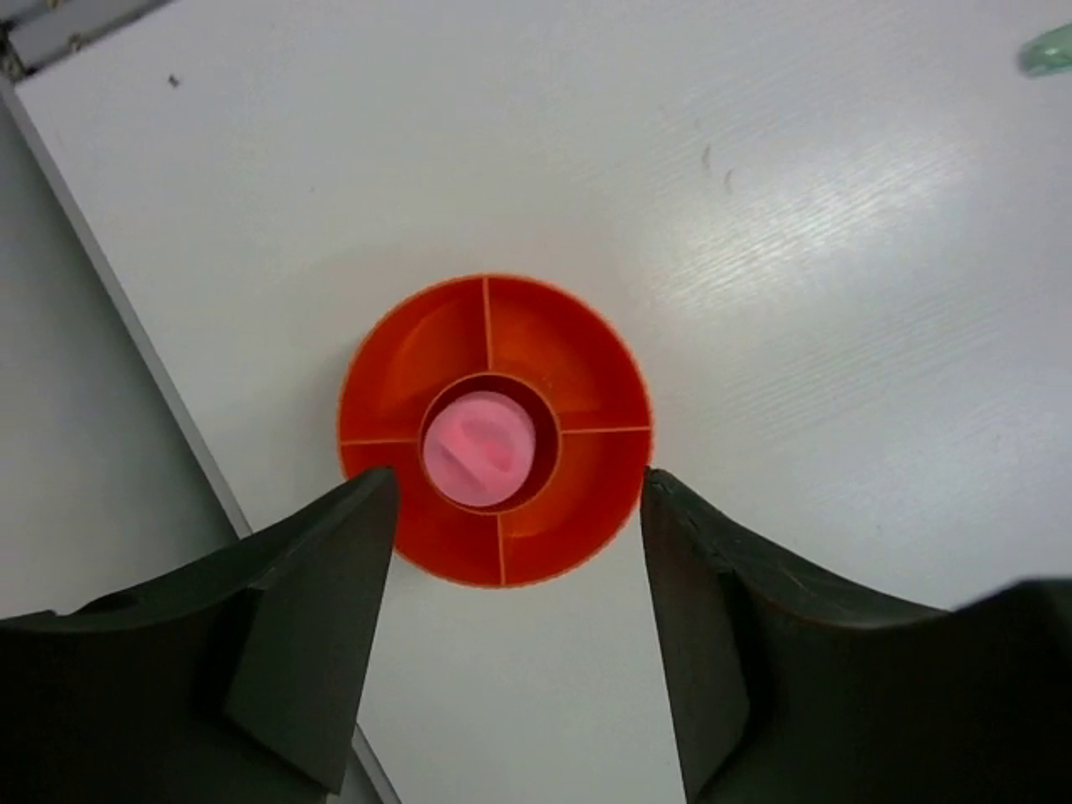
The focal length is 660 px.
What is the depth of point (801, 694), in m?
0.06
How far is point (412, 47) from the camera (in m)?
0.38
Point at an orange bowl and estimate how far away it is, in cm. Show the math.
Location: (577, 362)
Endpoints: (408, 298), (586, 560)
Size in the image = sqrt((586 - 408)^2 + (560 - 298)^2) = 317 px
Real size: about 15.0 cm
Distance from the camera = focal length * real size / size in the image = 660 * 15.0 / 317 = 31.2 cm
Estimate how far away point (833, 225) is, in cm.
38.6
